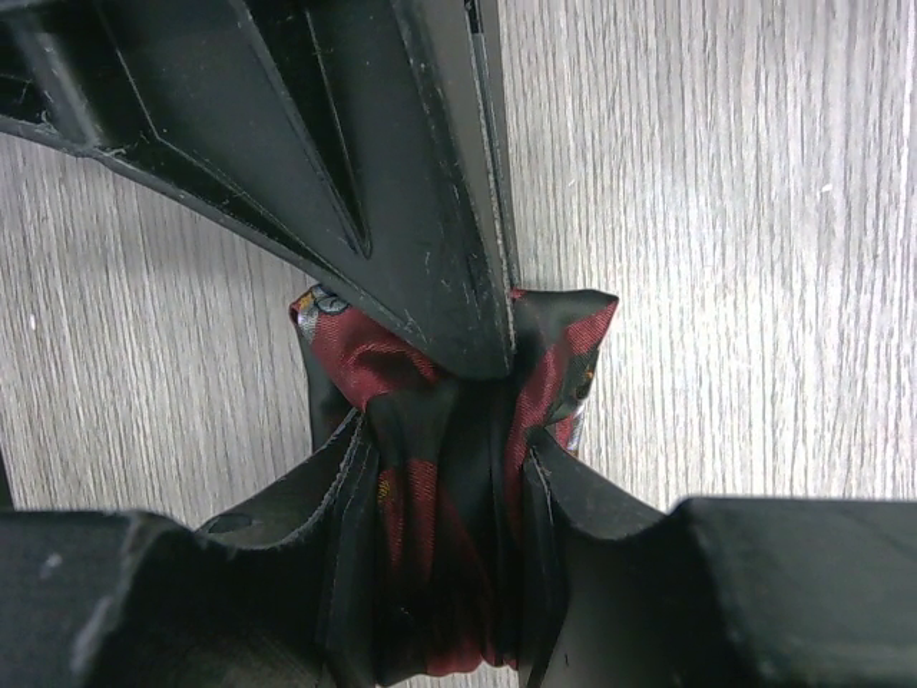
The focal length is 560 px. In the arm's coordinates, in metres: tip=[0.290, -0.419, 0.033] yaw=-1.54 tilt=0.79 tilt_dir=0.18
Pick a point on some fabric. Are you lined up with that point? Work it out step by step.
Fabric: at (450, 437)
Where the gripper would land, going straight down: (447, 416)
Gap right in the picture ~ 0.005 m
Gap up in the picture ~ 0.003 m
Picture right, in the arm's axes = (cos(yaw), sin(yaw)) = (cos(-1.54), sin(-1.54)) = (0.031, -1.000)
Picture up, in the arm's axes = (-sin(yaw), cos(yaw)) = (1.000, 0.031)
Move = gap right * picture right + gap up * picture up = 0.005 * (0.031, -1.000) + 0.003 * (1.000, 0.031) = (0.003, -0.005) m
Target = tip + move = (0.290, -0.419) + (0.003, -0.005) = (0.293, -0.424) m
Length of the move = sqrt(0.003**2 + (-0.005)**2) = 0.006 m
Lined up (within 0.02 m)? 0.006 < 0.02, so yes
